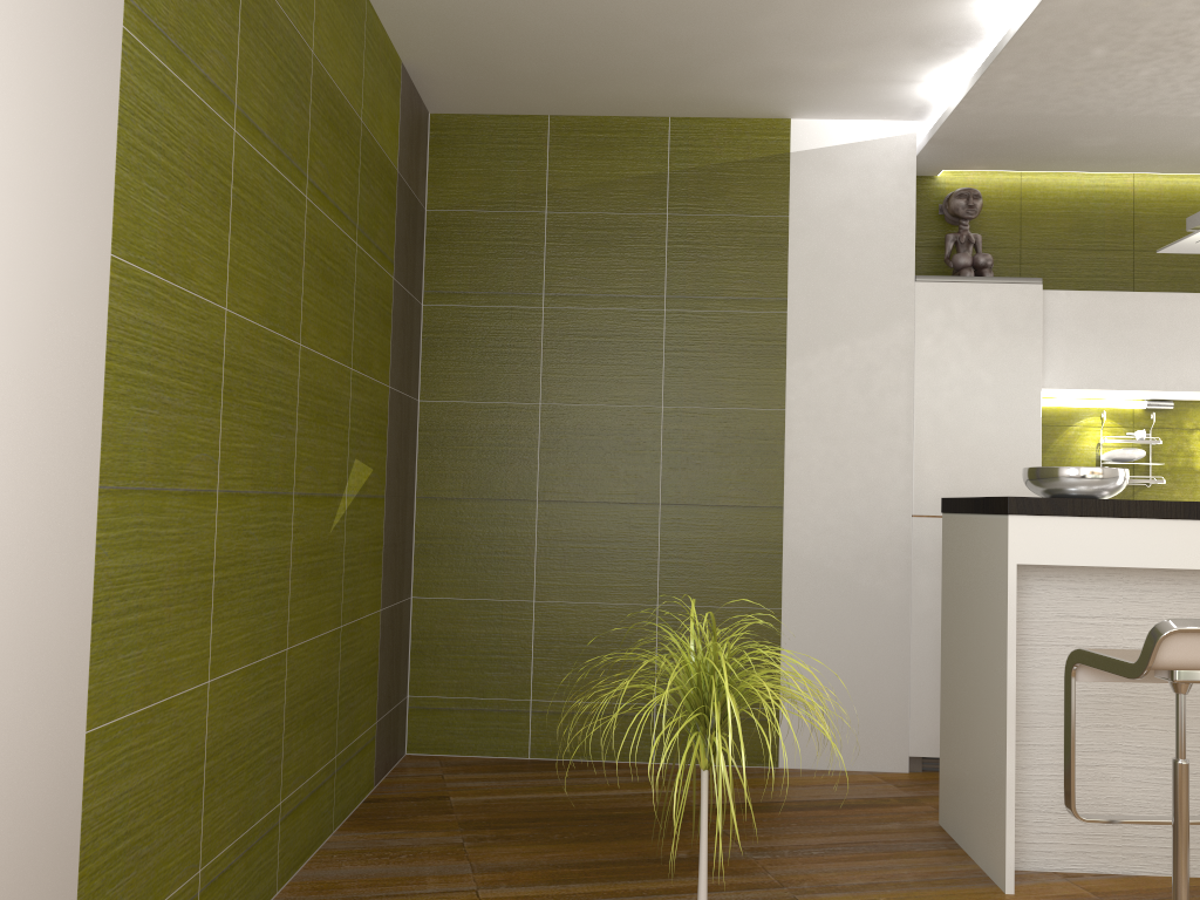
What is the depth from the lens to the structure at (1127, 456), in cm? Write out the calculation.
Edge pixels: (1097, 443), (1161, 443)
Actual size parallel to the image plane ≈ 29.0 cm
Size in the image = 1161 - 1097 = 64 px
Focal length ≈ 1040 px
Distance = focal length * actual size / size in the image = 1040 * 29.0 / 64 = 471.2 cm
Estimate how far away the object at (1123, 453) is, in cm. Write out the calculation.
Edge pixels: (1101, 454), (1146, 454)
Actual size parallel to the image plane ≈ 20.4 cm
Size in the image = 1146 - 1101 = 45 px
Distance = focal length * actual size / size in the image = 1040 * 20.4 / 45 = 471.5 cm
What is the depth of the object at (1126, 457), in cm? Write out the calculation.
Edge pixels: (1100, 457), (1146, 454)
Actual size parallel to the image plane ≈ 20.7 cm
Size in the image = sqrt((1146 - 1100)^2 + (457 - 454)^2) = 46 px
Distance = focal length * actual size / size in the image = 1040 * 20.7 / 46 = 468.0 cm
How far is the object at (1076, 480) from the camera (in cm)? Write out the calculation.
Edge pixels: (1023, 481), (1128, 483)
Actual size parallel to the image plane ≈ 33.7 cm
Size in the image = sqrt((1128 - 1023)^2 + (483 - 481)^2) = 105 px
Distance = focal length * actual size / size in the image = 1040 * 33.7 / 105 = 333.8 cm
